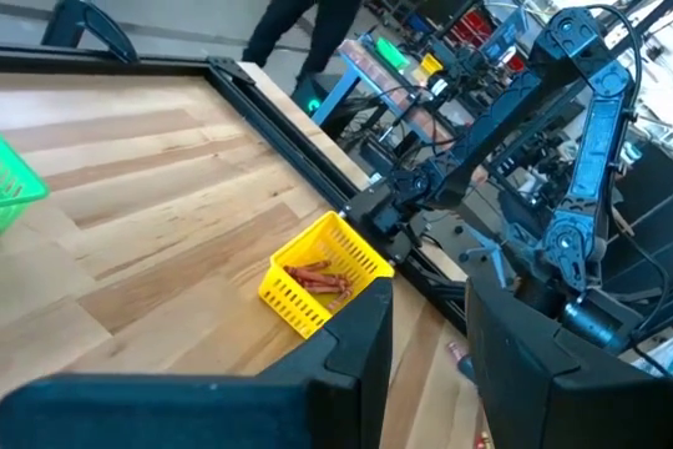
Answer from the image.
Measured against the claw, the green bin located at (21, 187) lies left.
Counting only the direction the gripper points, the green bin located at (21, 187) is ahead of the jaw tips by 0.170 meters.
